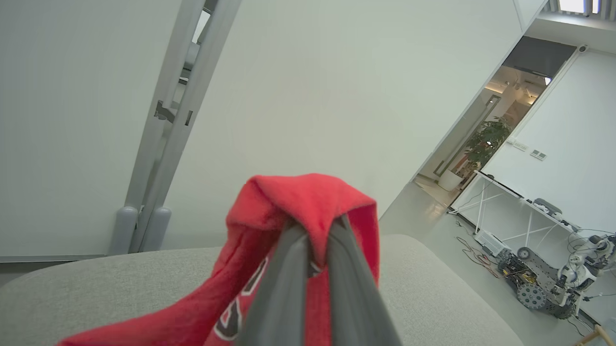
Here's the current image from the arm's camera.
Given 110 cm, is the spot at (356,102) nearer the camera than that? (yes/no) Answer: Yes
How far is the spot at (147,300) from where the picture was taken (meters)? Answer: 0.276 m
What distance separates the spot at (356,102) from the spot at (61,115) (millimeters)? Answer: 637 mm
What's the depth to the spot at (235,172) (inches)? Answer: 24.8 in
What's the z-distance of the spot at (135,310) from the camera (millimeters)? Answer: 261 mm
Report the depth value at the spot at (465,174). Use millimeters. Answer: 4346 mm
